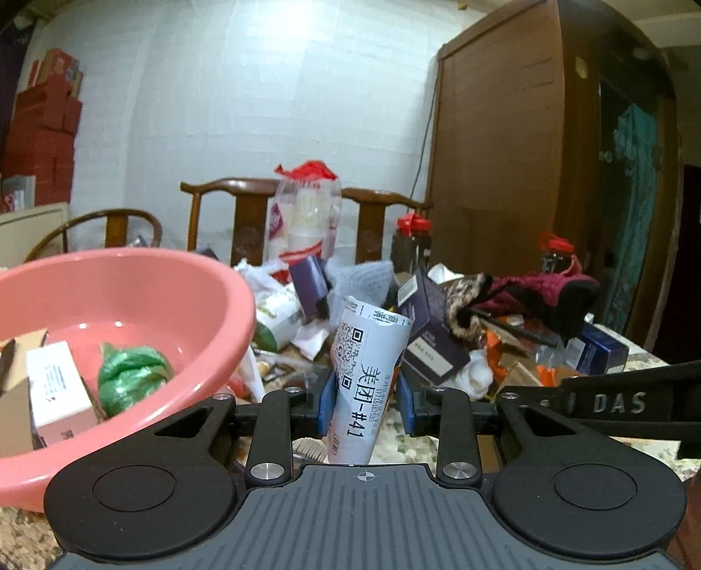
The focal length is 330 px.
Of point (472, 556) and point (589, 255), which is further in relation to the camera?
point (589, 255)

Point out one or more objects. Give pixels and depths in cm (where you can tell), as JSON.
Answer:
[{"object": "white cardboard box", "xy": [57, 386]}, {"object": "knotted green plastic bag", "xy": [129, 377], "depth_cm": 18.3}, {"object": "dark purple box", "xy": [427, 338], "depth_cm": 27.1}, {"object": "large pink plastic basin", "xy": [193, 281], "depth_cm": 29.5}]

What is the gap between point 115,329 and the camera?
0.971 feet

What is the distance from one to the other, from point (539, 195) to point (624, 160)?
0.434 m

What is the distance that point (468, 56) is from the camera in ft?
3.511

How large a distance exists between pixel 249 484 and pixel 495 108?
1253 mm

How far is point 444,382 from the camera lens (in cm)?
29.0

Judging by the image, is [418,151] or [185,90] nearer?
[185,90]

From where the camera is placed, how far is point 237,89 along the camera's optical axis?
3.625ft

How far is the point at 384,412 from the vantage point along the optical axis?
0.462 ft

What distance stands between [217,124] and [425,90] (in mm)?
980

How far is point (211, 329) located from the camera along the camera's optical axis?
9.90 inches

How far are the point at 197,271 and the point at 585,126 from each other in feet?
3.244

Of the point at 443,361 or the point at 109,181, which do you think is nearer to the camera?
the point at 443,361

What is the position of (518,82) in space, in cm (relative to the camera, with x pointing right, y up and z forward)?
(50.6, 70.0, 81.6)

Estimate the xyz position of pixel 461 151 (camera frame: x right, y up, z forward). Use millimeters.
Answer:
(406, 597, 1220)

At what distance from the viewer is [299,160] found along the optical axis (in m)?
1.282

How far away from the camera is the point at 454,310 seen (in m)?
0.271
